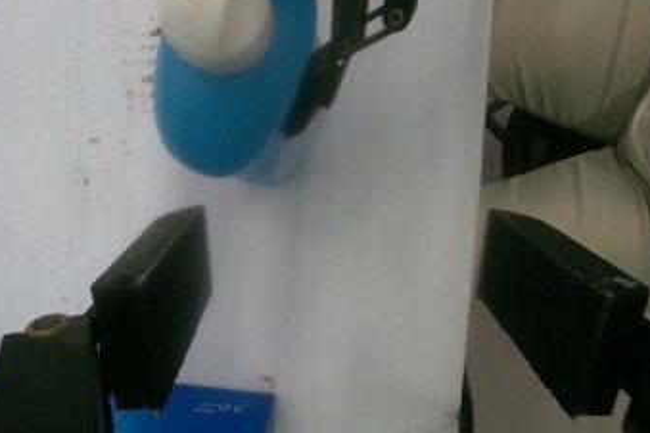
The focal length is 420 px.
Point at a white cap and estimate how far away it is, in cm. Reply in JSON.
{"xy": [217, 23], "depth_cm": 11.1}
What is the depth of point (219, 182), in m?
0.31
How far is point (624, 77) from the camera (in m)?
0.41
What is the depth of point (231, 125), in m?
0.14
